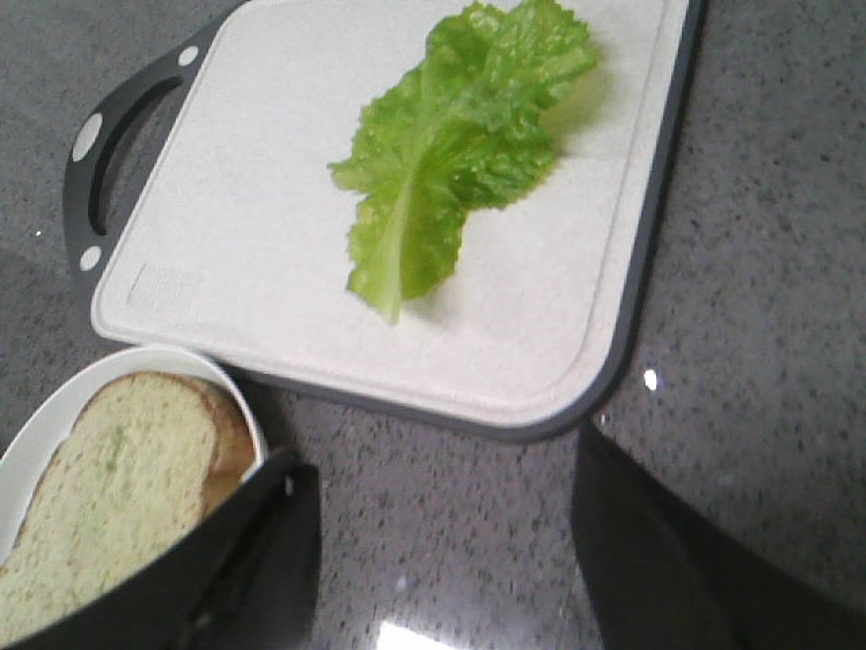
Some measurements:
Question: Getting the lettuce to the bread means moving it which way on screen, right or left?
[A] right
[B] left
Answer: [B]

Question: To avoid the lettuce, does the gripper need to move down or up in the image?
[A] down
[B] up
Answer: [A]

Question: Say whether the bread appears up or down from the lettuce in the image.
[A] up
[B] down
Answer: [B]

